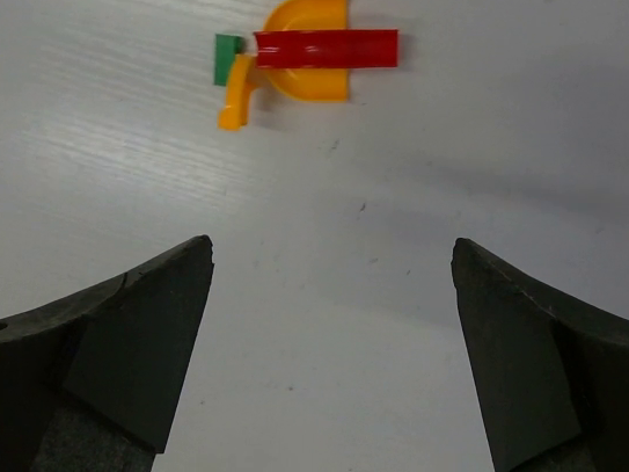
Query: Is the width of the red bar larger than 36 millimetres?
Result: No
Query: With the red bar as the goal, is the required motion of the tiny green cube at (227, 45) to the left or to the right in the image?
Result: Right
